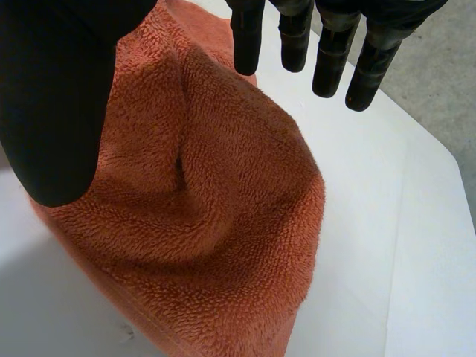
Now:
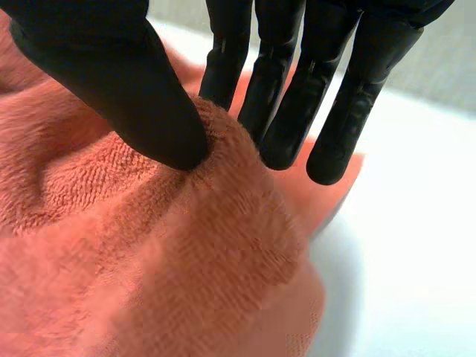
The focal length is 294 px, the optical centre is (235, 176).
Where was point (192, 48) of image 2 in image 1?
out of view
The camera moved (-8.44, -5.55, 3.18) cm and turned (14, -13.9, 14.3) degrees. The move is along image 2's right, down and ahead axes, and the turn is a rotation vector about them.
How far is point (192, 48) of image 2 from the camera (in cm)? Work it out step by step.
Match in image 1: out of view, so can't triangulate
Depth by eye ≈ 72.1 cm
